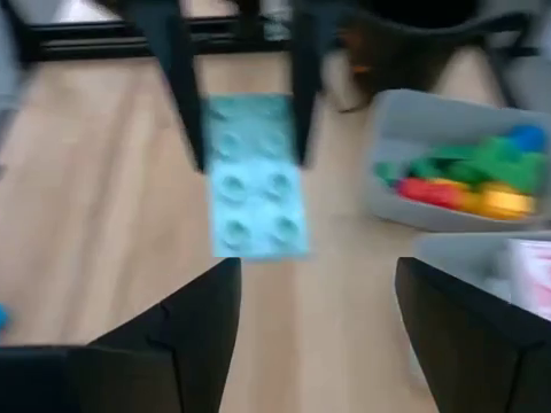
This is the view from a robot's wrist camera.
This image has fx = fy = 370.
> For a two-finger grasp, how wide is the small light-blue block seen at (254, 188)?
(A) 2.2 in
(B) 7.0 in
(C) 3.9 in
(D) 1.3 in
D
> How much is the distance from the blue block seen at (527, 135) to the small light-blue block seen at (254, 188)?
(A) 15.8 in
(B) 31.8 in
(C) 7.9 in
A
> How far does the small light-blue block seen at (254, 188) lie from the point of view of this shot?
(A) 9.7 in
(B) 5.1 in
B
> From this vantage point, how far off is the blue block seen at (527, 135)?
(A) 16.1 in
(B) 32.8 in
A
